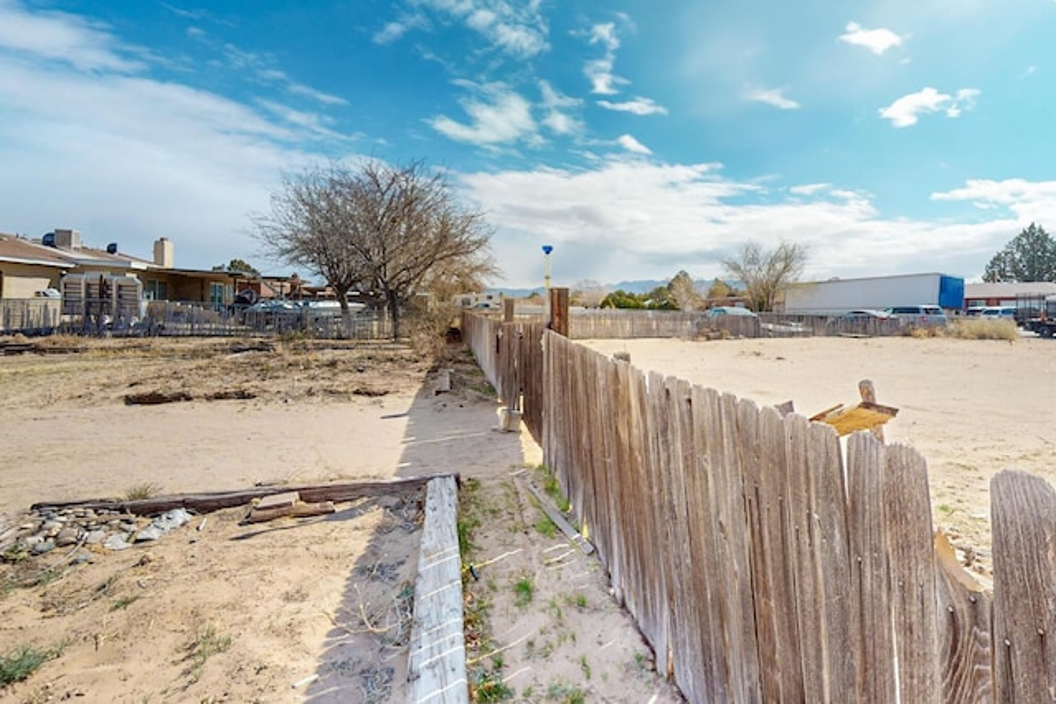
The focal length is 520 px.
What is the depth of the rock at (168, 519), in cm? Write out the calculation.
Endpoints: (150, 526), (187, 511)
Real size ≈ 31.8 cm
Size in pixels = √((187 - 150)² + (526 - 511)²) = 40 px
Distance from the camera = focal length × real size / size in pixels = 520 × 31.8 / 40 = 413.4 cm
